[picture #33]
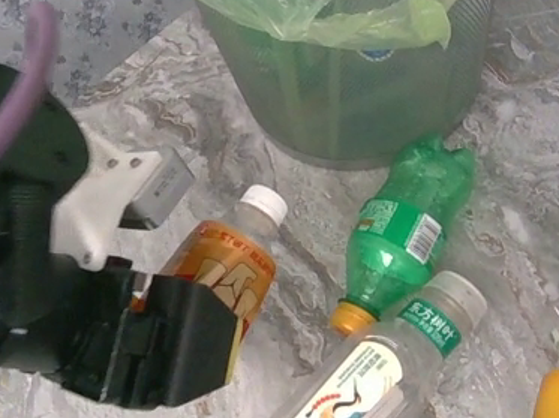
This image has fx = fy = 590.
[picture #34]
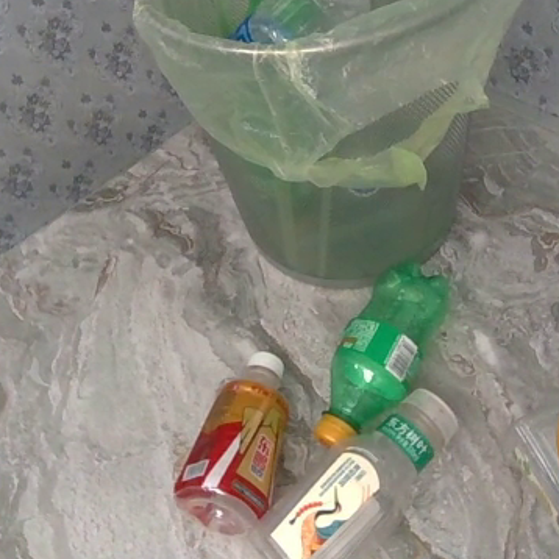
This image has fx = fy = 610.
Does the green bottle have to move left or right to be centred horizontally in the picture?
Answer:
left
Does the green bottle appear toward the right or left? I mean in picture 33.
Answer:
right
